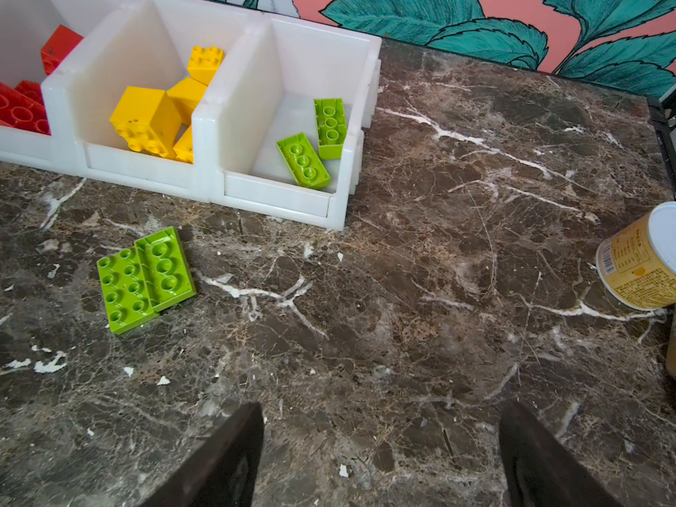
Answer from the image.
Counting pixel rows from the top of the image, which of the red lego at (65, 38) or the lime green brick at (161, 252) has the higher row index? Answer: the lime green brick
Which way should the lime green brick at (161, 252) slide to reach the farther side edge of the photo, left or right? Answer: right
